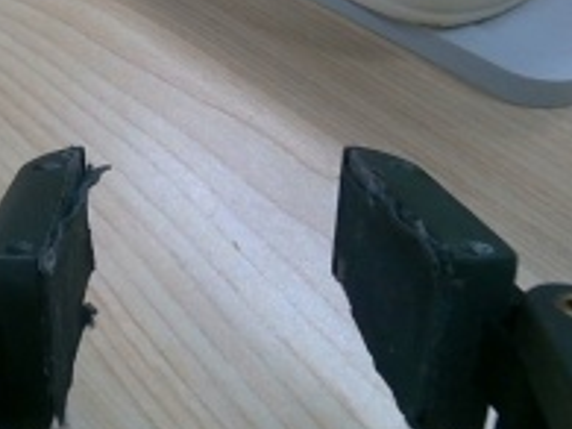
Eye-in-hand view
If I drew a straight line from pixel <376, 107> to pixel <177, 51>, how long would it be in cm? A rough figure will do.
Approx. 7 cm.
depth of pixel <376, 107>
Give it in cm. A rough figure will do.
Approx. 20 cm.
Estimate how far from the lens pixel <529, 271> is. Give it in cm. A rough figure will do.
Approx. 18 cm.
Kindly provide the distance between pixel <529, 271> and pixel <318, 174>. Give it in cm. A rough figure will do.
Approx. 6 cm.
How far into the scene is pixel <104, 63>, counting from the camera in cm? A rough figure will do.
Approx. 21 cm.
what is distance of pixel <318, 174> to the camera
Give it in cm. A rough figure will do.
Approx. 19 cm.
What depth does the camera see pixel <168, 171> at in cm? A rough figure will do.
Approx. 19 cm.
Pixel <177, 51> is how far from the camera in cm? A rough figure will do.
Approx. 22 cm.
